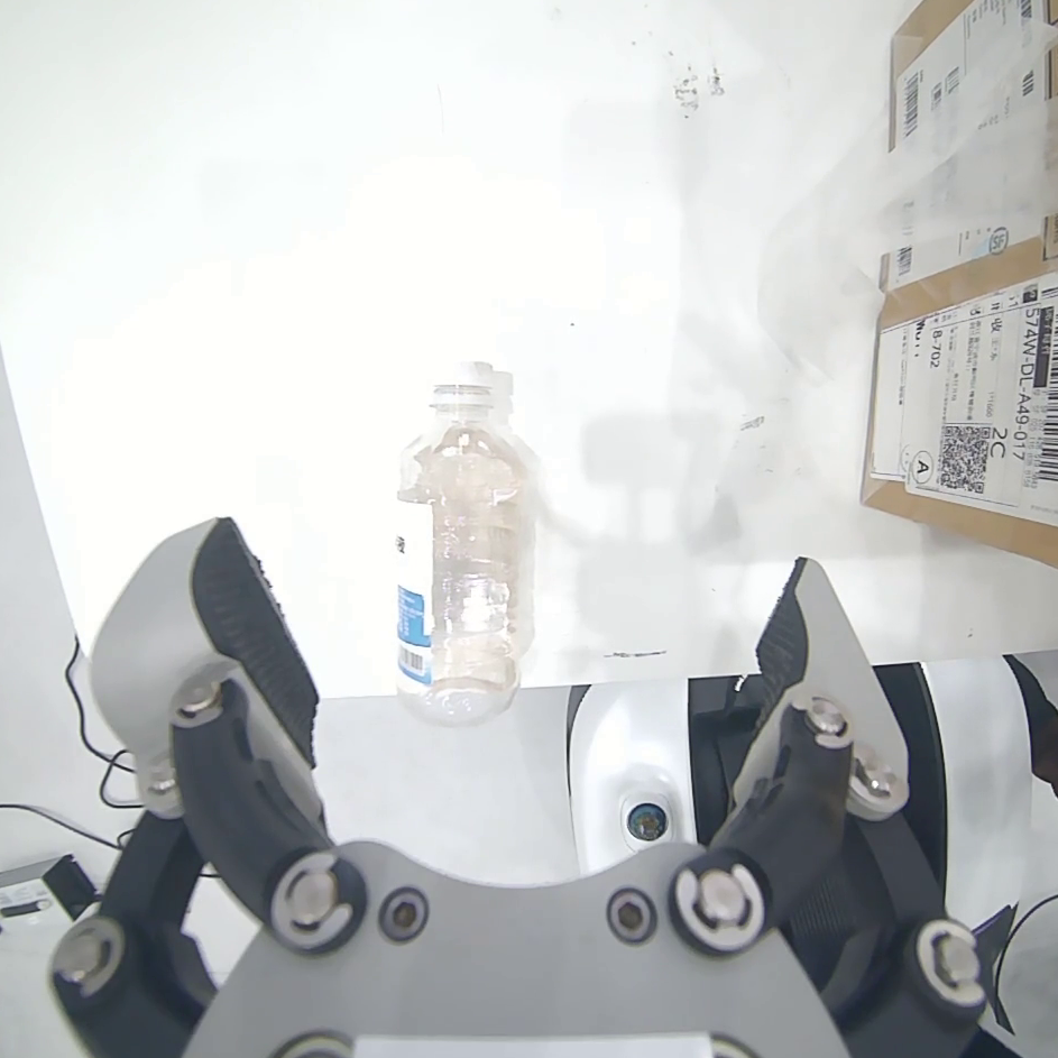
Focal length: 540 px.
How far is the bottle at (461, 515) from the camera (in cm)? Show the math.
Real span ≈ 18.9 cm
Endpoints: (453, 723), (467, 364)
Span in the image = √((467 − 453)² + (723 − 364)²) = 359 px
Distance from the camera = focal length × real span ÷ span in the image = 540 × 18.9 ÷ 359 = 28.4 cm
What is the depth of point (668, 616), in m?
0.313
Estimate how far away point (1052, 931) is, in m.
1.062
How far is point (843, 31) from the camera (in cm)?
24.4
